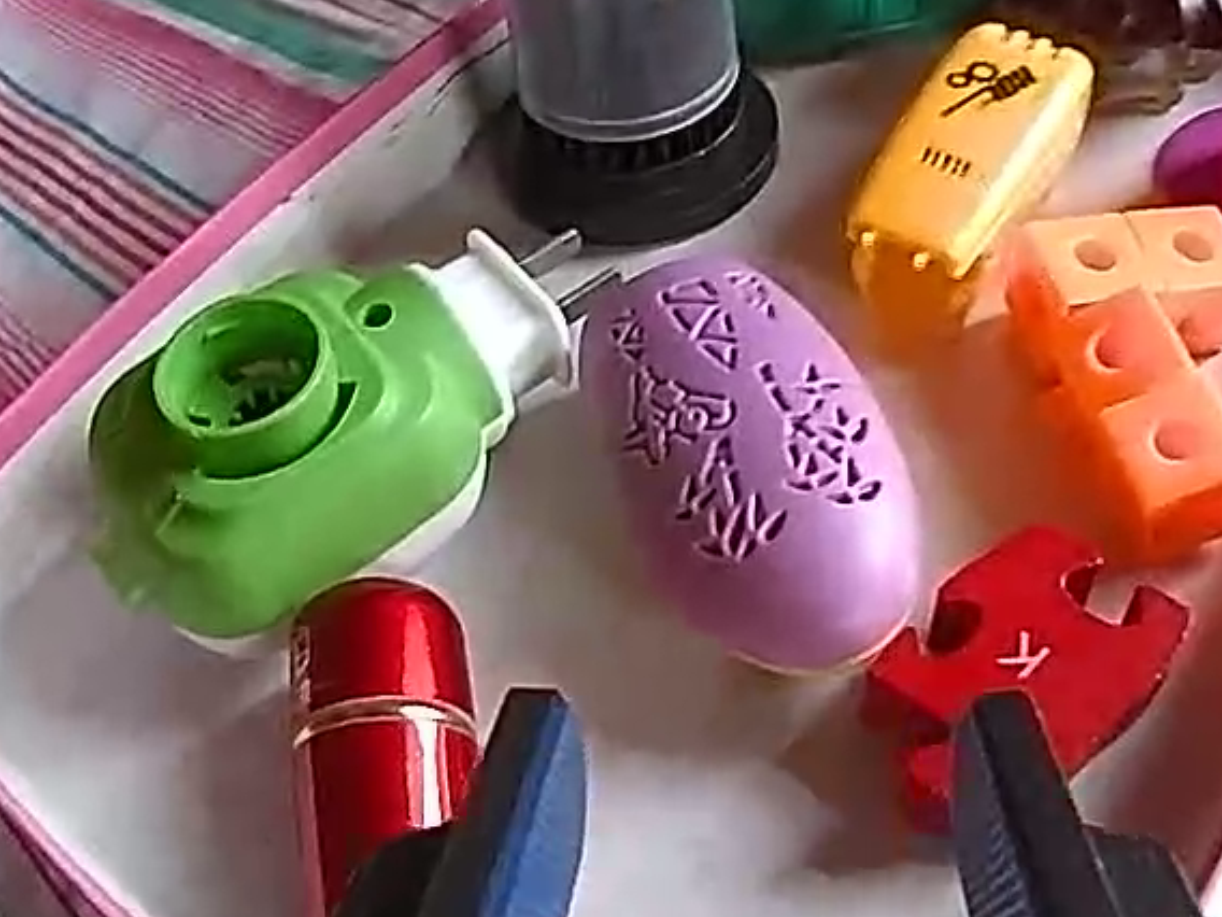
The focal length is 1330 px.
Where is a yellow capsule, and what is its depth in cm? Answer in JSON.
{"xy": [969, 153], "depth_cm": 22.5}
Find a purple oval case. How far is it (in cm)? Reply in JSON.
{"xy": [754, 466], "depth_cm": 18.7}
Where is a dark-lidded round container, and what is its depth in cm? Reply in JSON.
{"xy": [624, 46], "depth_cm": 22.9}
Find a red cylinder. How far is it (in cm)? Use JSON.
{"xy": [377, 724], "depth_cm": 16.6}
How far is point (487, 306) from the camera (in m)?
0.209
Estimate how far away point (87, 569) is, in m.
0.209
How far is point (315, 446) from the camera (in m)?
0.181
